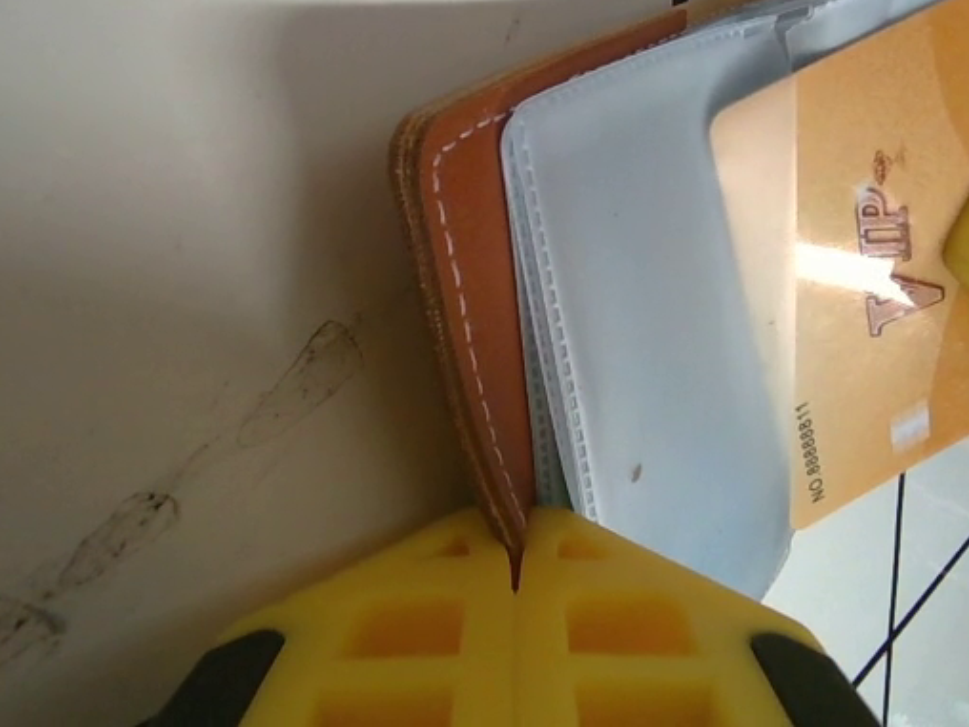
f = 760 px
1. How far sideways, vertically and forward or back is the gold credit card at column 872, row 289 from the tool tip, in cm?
Roughly 5.9 cm to the right, 1.5 cm up and 4.2 cm forward.
